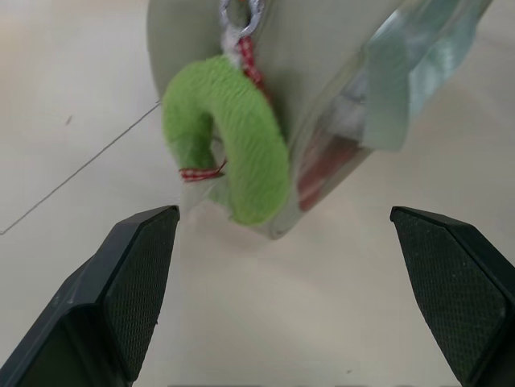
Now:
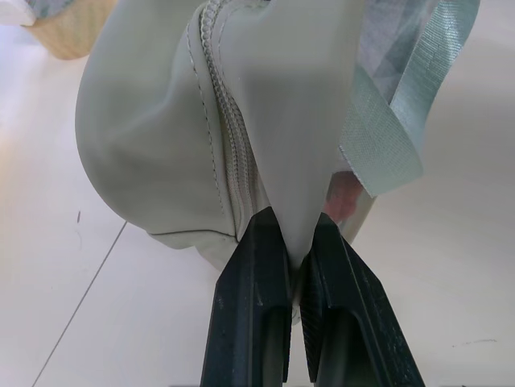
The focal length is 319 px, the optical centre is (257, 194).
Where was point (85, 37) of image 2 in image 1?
out of view
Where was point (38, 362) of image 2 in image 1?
out of view
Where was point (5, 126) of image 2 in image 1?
[11, 16]
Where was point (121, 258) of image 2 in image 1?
[106, 168]
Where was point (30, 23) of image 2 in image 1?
out of view
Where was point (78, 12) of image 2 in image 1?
out of view
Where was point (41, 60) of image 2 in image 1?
out of view
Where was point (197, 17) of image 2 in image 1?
out of view
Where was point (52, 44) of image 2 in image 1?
out of view
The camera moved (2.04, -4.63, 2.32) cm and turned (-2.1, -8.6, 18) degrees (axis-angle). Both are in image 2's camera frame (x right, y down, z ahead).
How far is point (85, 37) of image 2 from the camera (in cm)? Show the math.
In image 1: out of view, so can't triangulate
Estimated depth ≈ 35.2 cm
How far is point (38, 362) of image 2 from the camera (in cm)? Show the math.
In image 1: out of view, so can't triangulate
Estimated depth ≈ 22.6 cm
